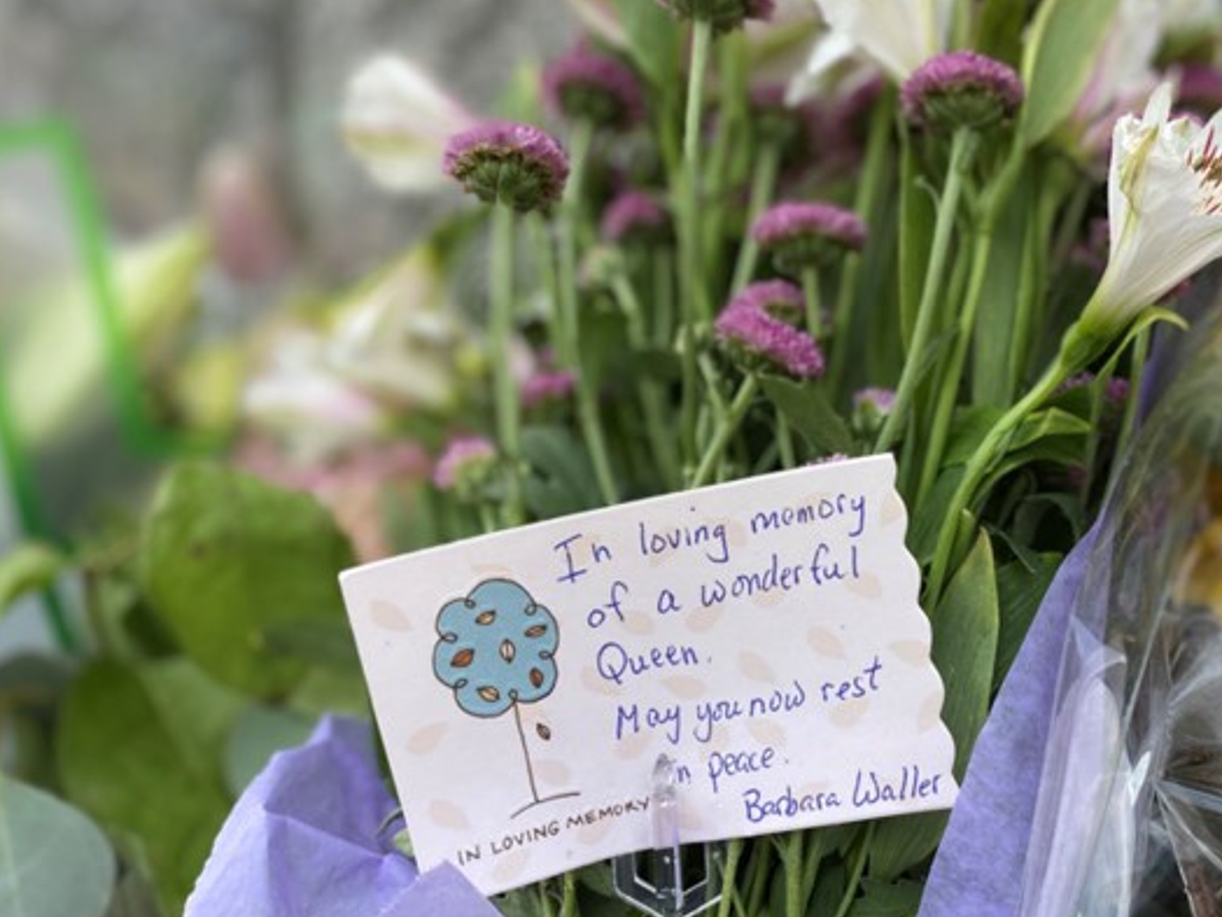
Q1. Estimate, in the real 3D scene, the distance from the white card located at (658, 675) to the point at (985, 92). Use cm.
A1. approx. 12.5 centimeters

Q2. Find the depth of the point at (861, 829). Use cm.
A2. approx. 44.2 centimeters

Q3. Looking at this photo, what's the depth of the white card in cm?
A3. approx. 43.3 centimeters

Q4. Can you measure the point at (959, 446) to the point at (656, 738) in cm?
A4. approx. 7.9 centimeters

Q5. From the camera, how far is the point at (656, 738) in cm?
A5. approx. 43.4 centimeters

